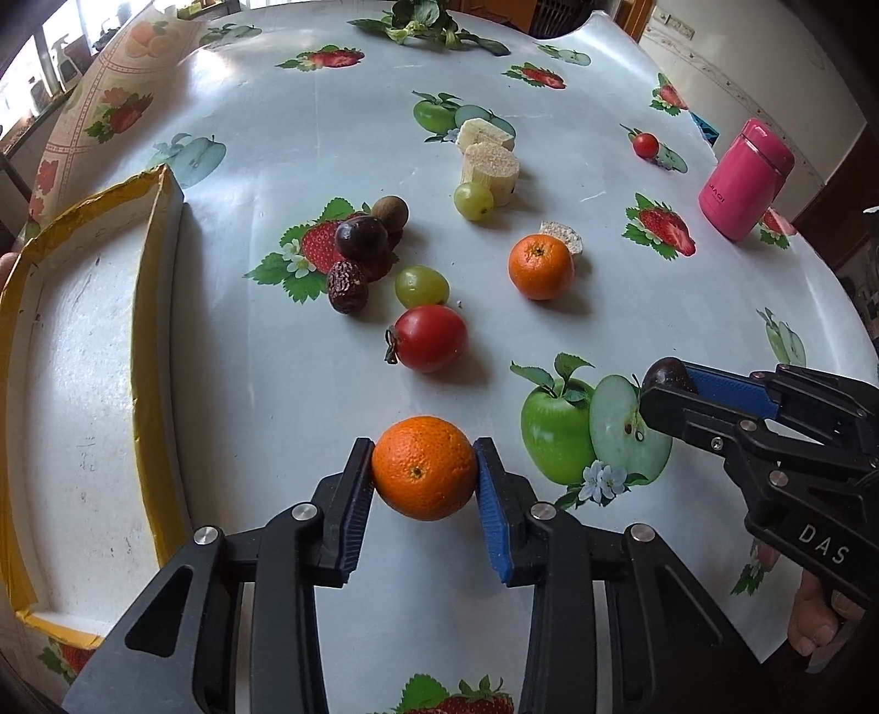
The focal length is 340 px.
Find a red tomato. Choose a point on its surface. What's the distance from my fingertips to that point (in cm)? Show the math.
Where the fingertips would meet: at (422, 449), depth ≈ 13.1 cm
Red tomato: at (428, 335), depth ≈ 14.0 cm
Ahead = object depth - fingertip depth = 14.0 - 13.1 = 0.9 cm
Right of the fingertips ≈ 0.3 cm
Down from the fingertips ≈ -4.5 cm
Total distance = sqrt(ahead^2 + right^2 + down^2) = sqrt(0.9^2 + 0.3^2 + (-4.5)^2) = 4.6 cm
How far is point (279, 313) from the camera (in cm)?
16.6
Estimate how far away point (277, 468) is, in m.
0.136
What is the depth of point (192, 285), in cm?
16.8
